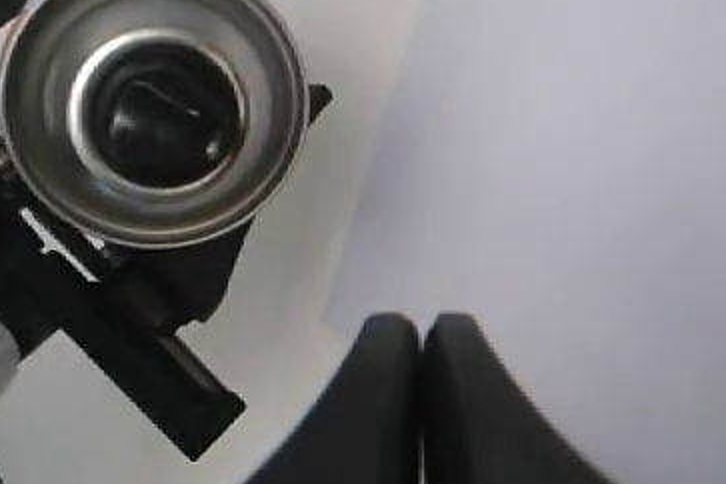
| the paper at pixel x=717, y=131 camera distance | 245 millimeters |
| sideways offset of the paper at pixel x=717, y=131 from fingertips | 77 millimeters to the right |
